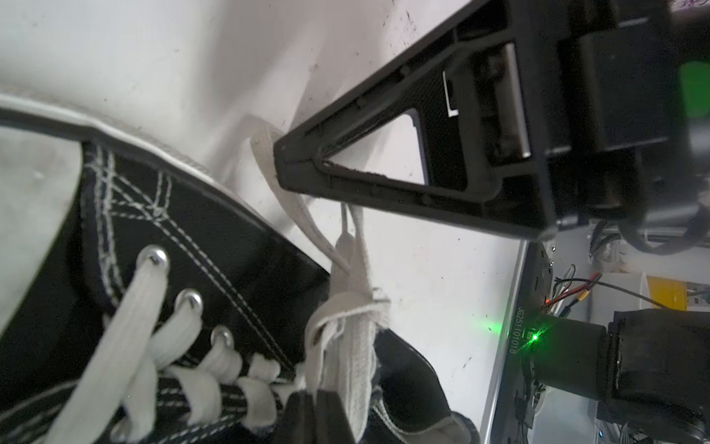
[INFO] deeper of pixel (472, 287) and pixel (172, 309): pixel (472, 287)
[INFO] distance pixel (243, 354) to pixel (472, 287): 23.8 centimeters
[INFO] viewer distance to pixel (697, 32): 10.9 centimeters
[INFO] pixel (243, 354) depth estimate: 10.9 centimeters
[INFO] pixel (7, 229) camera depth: 6.0 centimeters
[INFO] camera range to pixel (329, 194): 12.4 centimeters
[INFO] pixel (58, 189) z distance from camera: 6.8 centimeters
